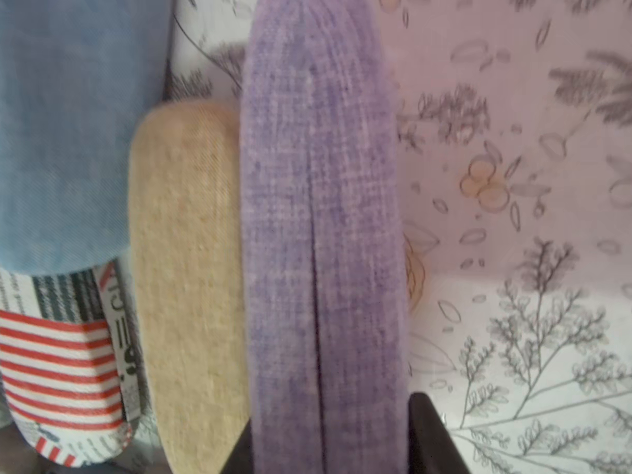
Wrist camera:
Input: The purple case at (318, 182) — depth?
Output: 66 millimetres
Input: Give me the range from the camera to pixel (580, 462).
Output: 127 millimetres
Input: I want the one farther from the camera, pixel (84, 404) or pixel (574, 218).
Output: pixel (84, 404)
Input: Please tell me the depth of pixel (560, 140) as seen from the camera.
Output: 108 millimetres
